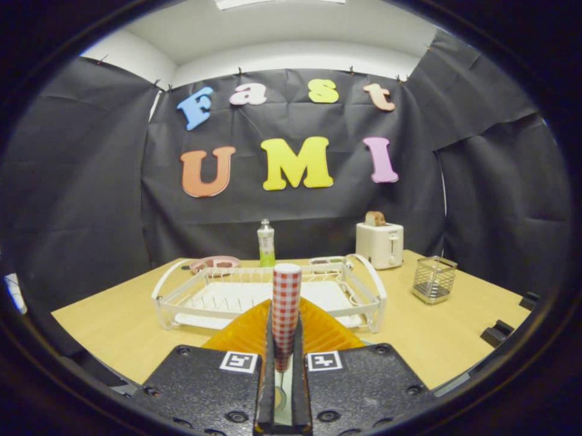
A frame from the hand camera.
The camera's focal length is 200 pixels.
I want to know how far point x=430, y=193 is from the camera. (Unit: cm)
Maybe 90.2 cm.
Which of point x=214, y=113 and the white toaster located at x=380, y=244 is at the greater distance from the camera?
Point x=214, y=113 is deeper.
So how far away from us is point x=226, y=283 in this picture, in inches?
Approximately 20.2 in.
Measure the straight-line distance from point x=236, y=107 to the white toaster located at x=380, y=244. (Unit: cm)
Roughly 108.6 cm in a straight line.
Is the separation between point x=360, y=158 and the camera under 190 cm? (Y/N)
Y
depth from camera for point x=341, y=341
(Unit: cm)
Looks like 7.4 cm.
